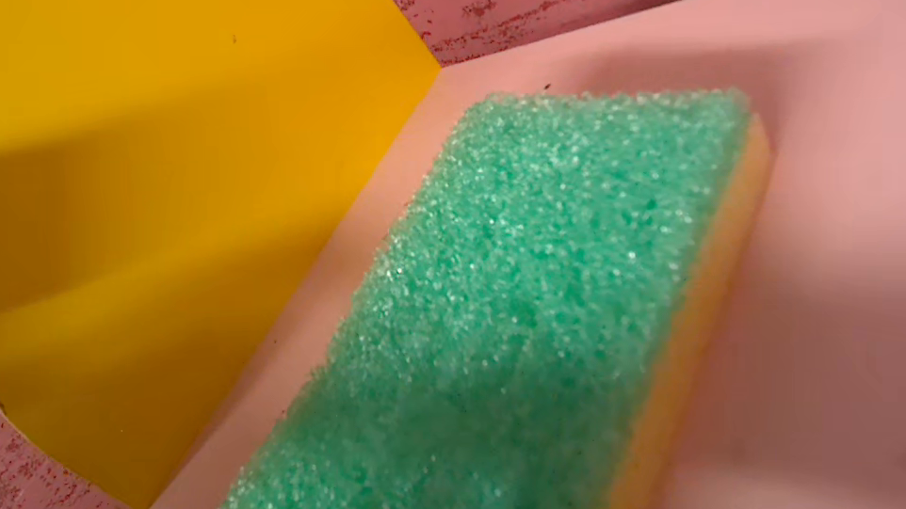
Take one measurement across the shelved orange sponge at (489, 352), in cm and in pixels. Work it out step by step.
Physical size ≈ 7.1 cm
Endpoints: (367, 277), (665, 461)
Size in the image = √((665 − 367)² + (461 − 277)²) = 350 px
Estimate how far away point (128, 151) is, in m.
0.20
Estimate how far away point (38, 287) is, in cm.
18.7
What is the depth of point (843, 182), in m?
0.12
